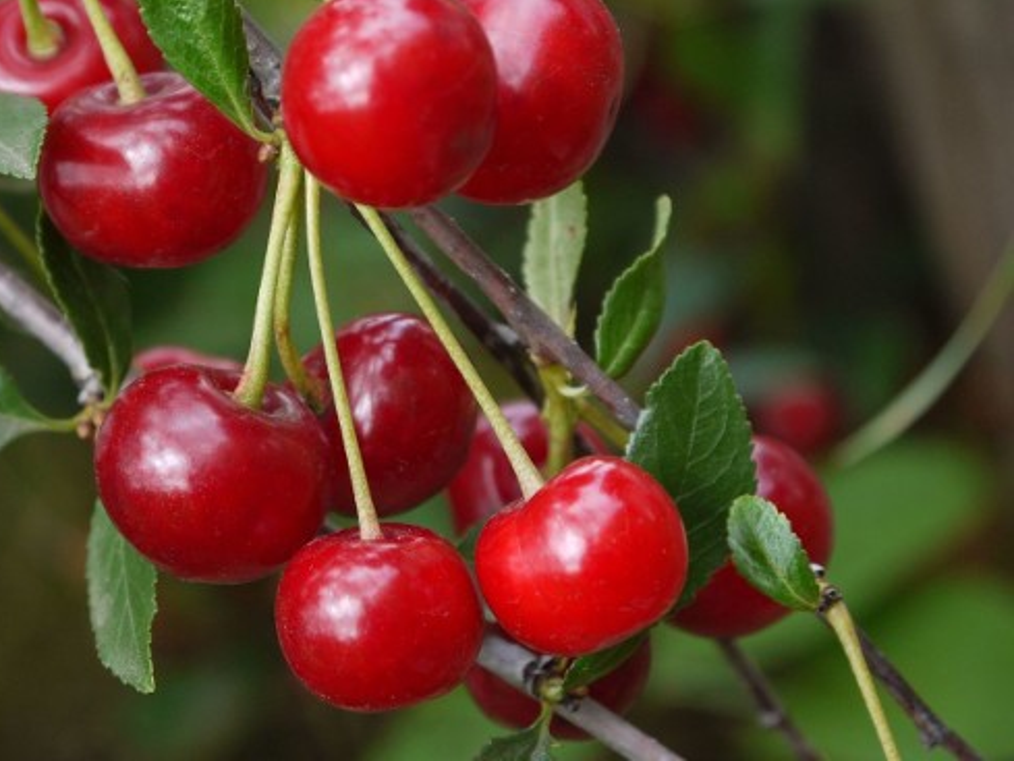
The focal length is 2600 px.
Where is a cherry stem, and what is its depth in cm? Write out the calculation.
Pixel: (334, 368)
Endpoints: (310, 181), (368, 538)
Size in pixels = √((368 − 310)² + (538 − 181)²) = 362 px
Actual size ≈ 3.1 cm
Distance = focal length × actual size ÷ size in pixels = 2600 × 3.1 ÷ 362 = 22.3 cm
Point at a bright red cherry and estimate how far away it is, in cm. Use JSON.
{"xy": [544, 77], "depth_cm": 21.4}
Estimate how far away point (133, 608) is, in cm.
24.0
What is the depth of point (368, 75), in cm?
19.4
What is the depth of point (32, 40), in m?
0.26
